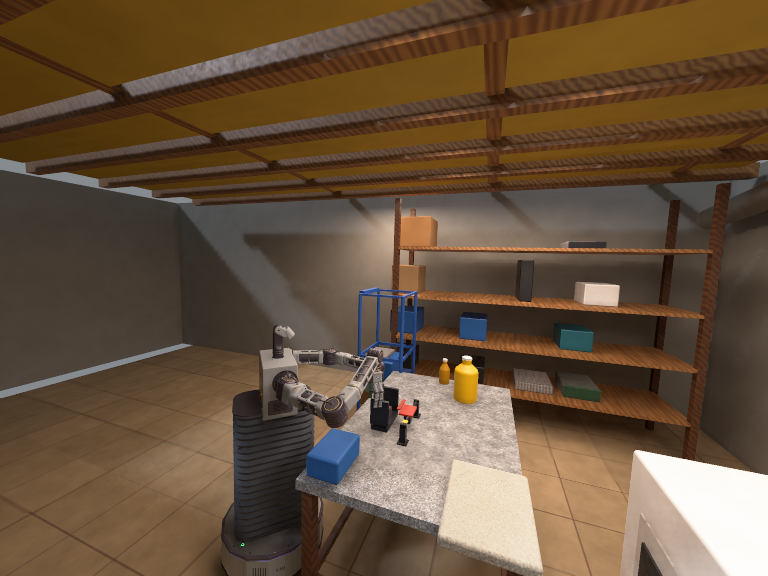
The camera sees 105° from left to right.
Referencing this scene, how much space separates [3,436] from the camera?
2944mm

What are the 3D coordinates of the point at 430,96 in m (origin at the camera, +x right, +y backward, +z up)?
(0.265, -1.695, 1.090)

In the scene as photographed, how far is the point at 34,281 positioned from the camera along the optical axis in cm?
412.3

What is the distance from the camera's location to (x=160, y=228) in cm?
564.7

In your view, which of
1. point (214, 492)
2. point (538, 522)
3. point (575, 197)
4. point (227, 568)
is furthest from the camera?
point (575, 197)

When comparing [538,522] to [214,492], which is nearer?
[538,522]

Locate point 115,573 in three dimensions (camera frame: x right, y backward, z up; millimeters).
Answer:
(-1545, -1714, -1643)

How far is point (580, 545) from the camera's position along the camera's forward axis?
1.961 meters

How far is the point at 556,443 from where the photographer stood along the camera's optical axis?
3.073 m

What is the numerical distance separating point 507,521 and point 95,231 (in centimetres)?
644.7

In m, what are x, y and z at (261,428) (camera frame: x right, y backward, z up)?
(-0.668, -1.624, -0.766)

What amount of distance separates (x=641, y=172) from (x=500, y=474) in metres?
3.232

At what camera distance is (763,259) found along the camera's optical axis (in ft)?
9.021

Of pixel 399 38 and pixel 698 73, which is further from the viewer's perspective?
pixel 698 73

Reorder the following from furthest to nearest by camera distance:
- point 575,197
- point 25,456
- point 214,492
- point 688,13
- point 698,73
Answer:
1. point 575,197
2. point 25,456
3. point 214,492
4. point 698,73
5. point 688,13

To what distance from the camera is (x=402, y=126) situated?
190.5cm

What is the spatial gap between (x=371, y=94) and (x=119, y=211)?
550.2 cm

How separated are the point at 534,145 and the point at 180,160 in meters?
3.237

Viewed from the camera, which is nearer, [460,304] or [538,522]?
[538,522]

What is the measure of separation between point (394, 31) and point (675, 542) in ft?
7.319

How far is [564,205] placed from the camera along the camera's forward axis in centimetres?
369.7

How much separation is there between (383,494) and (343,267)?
370.9cm

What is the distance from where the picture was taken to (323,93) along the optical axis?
1694 mm
